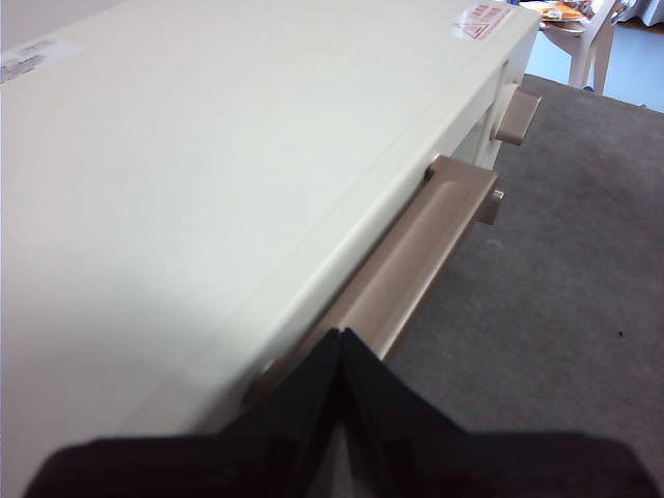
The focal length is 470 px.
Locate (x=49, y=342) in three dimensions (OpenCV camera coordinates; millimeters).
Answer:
(-75, 24, 122)

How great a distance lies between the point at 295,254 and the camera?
14.4cm

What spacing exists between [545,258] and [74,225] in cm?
38.0

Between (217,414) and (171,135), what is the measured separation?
4.42 inches

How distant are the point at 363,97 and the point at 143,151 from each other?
0.306ft

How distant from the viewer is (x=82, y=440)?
0.350 ft

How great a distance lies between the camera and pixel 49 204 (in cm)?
15.5

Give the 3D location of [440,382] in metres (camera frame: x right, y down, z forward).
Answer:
(0.072, 0.095, 0.338)

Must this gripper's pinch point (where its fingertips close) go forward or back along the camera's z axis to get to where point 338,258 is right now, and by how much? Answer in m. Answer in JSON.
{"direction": "forward", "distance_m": 0.024}

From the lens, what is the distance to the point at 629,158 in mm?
523

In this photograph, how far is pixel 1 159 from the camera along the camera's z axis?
16.9 cm

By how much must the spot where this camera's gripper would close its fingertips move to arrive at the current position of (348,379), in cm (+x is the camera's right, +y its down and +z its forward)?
(0.1, -0.1, -1.8)

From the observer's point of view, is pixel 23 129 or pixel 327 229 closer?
pixel 327 229

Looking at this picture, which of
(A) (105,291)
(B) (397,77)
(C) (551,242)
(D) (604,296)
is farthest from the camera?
(C) (551,242)

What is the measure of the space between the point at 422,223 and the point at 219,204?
7.3 cm

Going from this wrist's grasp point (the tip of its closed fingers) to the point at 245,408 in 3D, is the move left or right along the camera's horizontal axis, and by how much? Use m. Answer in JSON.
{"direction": "left", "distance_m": 0.027}

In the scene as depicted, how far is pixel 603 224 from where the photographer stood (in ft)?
1.48

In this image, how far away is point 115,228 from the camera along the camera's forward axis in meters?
0.15

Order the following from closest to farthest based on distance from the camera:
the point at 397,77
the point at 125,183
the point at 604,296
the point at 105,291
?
1. the point at 105,291
2. the point at 125,183
3. the point at 397,77
4. the point at 604,296

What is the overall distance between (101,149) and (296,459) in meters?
0.15

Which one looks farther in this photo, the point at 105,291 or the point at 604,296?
the point at 604,296

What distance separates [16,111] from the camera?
19.1 cm

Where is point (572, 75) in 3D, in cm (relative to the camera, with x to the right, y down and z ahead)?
(77.0, -57.9, 157.1)

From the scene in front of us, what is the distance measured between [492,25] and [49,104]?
0.22 m

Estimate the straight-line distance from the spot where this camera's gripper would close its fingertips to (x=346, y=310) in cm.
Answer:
2.6

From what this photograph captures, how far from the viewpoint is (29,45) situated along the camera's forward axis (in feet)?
0.75
